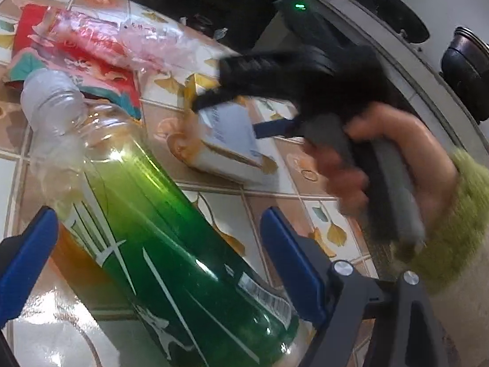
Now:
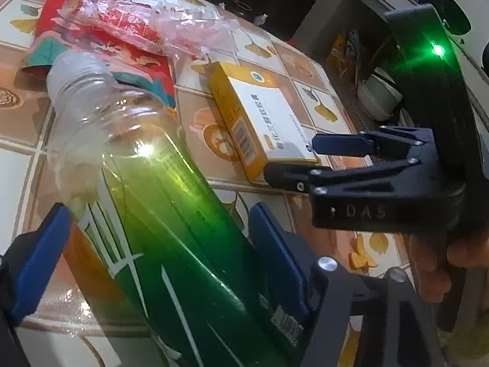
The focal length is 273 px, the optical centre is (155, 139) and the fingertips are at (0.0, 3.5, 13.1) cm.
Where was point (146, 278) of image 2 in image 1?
[130, 260]
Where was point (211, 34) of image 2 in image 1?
[174, 51]
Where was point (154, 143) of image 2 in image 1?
[125, 149]
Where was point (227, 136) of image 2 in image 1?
[188, 143]
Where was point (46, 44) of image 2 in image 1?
[25, 60]
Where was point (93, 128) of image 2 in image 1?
[71, 138]
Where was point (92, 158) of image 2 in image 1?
[73, 164]
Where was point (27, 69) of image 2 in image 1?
[9, 83]
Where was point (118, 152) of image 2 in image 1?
[95, 157]
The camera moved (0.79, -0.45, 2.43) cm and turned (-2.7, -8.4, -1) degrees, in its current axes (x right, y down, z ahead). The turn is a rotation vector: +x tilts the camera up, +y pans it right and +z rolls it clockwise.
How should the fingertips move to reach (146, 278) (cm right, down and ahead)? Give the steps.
Same point in image 1: (130, 260)
Lens distortion: too large to triangulate
Estimated depth ≈ 9.3 cm
Right of the camera ≈ -0.4 cm
Down from the camera ≈ 5.2 cm
Offset = (right, down, depth) - fingertips = (-0.4, 5.2, 9.3) - (0.0, 3.5, 13.1) = (-0.4, 1.7, -3.8) cm
Would the fingertips close on that exact spot? maybe
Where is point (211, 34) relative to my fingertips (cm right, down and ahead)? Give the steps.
Same point in image 1: (174, 51)
Lens distortion: small
With the camera's turn undone = (174, 51) rotated by (2.7, 8.4, 1) degrees = (217, 35)
Shift in x = 217 - 211 = 6 px, too small to triangulate
Estimated depth ≈ 30.3 cm
Right of the camera ≈ 6.7 cm
Down from the camera ≈ -12.4 cm
Offset = (right, down, depth) - fingertips = (6.7, -12.4, 30.3) - (0.0, 3.5, 13.1) = (6.7, -15.9, 17.2) cm
Would the fingertips close on that exact spot? no
